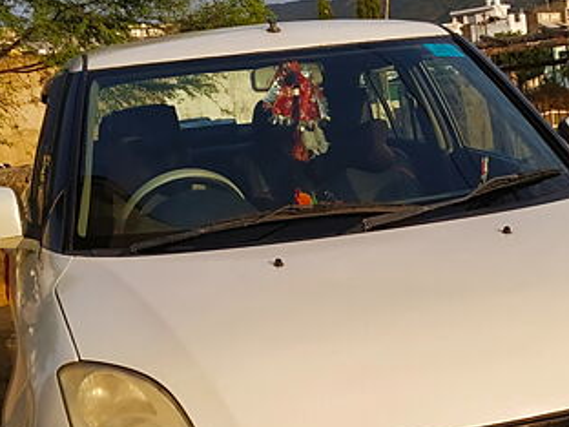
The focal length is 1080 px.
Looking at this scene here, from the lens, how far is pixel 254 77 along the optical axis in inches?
138

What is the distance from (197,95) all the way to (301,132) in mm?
647

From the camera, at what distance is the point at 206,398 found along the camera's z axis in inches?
81.7

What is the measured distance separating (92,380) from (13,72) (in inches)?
426

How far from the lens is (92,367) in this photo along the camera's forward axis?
2.20 meters

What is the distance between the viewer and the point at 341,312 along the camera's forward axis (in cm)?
227

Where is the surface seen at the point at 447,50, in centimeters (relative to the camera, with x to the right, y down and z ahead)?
(56, -56, 370)

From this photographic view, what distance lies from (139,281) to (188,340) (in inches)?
14.0

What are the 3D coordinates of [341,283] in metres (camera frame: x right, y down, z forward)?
(0.13, 0.16, 2.42)

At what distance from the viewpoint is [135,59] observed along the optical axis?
3.56 m

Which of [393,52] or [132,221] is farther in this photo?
[393,52]

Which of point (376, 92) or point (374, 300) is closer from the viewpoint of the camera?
point (374, 300)

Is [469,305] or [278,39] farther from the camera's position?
[278,39]

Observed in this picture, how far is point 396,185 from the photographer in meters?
3.10

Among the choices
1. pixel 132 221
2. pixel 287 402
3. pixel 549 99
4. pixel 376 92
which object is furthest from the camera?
pixel 549 99

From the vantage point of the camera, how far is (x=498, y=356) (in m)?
2.09

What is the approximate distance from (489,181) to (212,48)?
1094 millimetres

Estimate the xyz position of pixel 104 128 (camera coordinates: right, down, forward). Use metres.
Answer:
(-0.54, -0.25, 3.31)

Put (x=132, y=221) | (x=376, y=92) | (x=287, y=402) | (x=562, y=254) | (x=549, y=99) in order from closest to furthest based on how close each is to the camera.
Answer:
(x=287, y=402) < (x=562, y=254) < (x=132, y=221) < (x=376, y=92) < (x=549, y=99)

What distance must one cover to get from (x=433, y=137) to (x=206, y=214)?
0.89 meters

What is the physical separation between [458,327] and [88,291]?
89 cm

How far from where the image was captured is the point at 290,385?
2.06 m

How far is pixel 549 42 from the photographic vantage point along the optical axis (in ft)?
26.2
